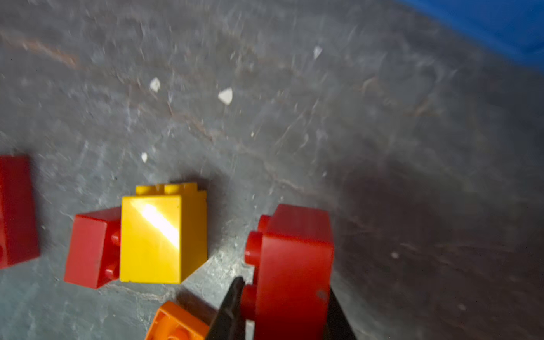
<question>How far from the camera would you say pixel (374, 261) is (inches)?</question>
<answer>5.7 inches</answer>
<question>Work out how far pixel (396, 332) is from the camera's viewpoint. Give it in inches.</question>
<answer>5.6 inches</answer>
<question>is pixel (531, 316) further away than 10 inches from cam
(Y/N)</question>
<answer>N</answer>
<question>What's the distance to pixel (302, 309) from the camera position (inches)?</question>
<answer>2.9 inches</answer>
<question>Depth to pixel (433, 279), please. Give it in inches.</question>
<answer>5.5 inches</answer>
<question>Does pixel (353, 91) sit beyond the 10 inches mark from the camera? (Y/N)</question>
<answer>N</answer>
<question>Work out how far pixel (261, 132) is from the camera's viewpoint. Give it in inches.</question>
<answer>6.1 inches</answer>
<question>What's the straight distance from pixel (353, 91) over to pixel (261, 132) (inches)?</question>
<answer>2.3 inches</answer>
